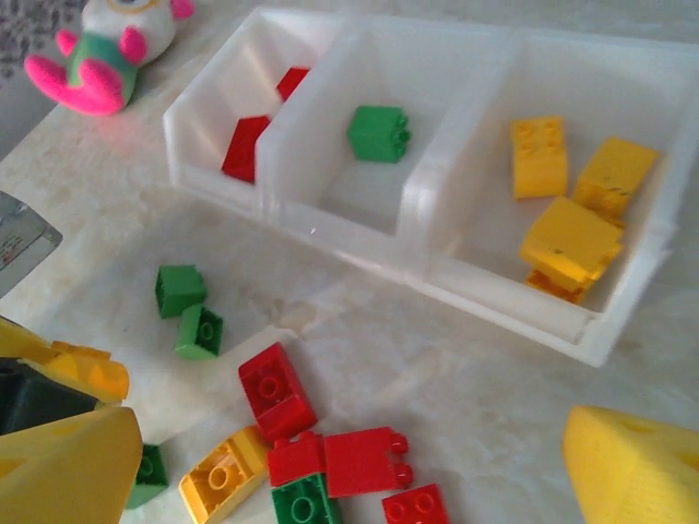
Q: So how far away from us is the spot at pixel (615,396) in this picture (cm)?
A: 24.0
Q: If I'm looking through this camera, how far away is the white tray seen at (360,253) (cm)?
A: 29.1
Q: Distance of the spot at pixel (478,161) from camera < 51 centimetres?
A: yes
Q: Range to the spot at pixel (648,178) (cm)?
A: 26.1
Q: How far does the spot at pixel (630,151) sit from the white tray seen at (360,253) (cm)?
A: 18.2
Q: From the camera, how far is the spot at pixel (240,432) (cm)?
A: 27.4
Q: Camera distance of the spot at pixel (679,229) (cm)?
A: 27.1
